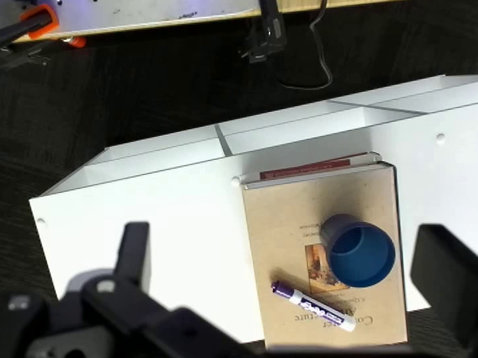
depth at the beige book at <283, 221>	0.63 meters
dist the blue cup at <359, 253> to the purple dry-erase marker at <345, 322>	0.10 meters
